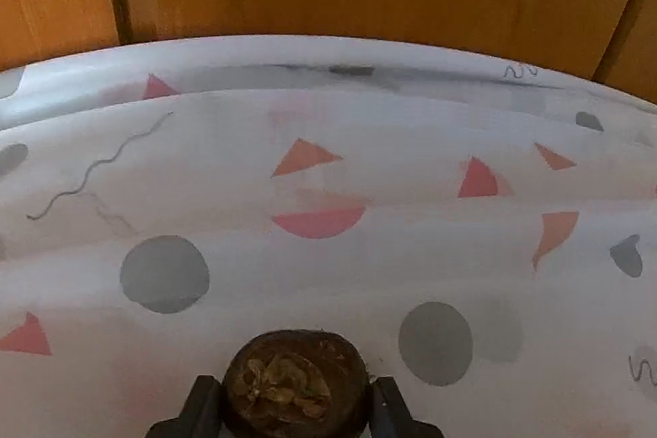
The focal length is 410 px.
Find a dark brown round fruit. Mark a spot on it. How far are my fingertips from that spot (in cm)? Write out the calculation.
Where the fingertips would meet: at (291, 385), depth: about 13.1 cm
Dark brown round fruit: at (298, 399), depth: about 11.0 cm
Forward = object depth - fingertip depth = 11.0 - 13.1 = -2.1 cm
Right of the fingertips: about 0.2 cm
Down from the fingertips: about -0.1 cm
Straight-line distance = sqrt(forward^2 + right^2 + down^2) = sqrt((-2.1)^2 + 0.2^2 + (-0.1)^2) = 2.1 cm
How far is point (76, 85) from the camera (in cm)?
19.7
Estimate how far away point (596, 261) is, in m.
0.17
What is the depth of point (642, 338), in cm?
15.2
